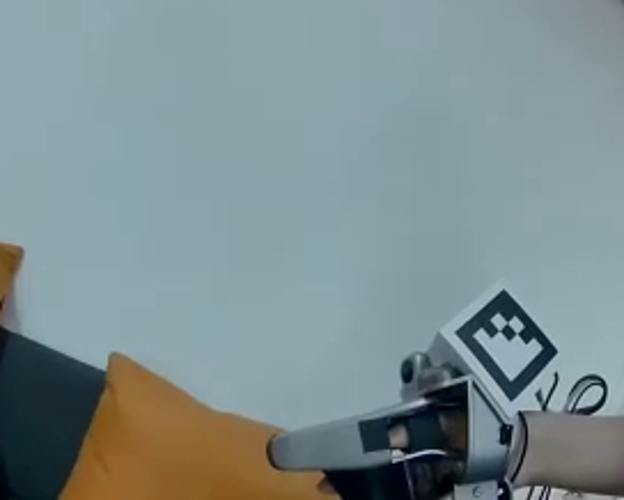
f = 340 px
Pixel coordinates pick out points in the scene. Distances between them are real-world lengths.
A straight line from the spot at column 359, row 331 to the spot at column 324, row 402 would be 16 cm long.
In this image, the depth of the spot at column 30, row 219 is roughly 50 cm.
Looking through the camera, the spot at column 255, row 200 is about 66 cm away.
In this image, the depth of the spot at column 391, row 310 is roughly 76 cm.
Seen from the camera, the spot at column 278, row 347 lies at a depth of 67 cm.
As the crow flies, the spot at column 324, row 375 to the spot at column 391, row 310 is 19 cm.
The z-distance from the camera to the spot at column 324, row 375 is 70 cm.
